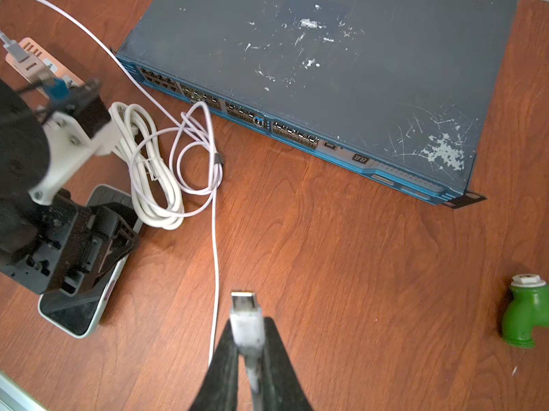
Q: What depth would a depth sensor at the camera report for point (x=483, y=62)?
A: 287 mm
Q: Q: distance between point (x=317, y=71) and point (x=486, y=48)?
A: 195 mm
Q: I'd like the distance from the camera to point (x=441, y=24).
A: 301 mm
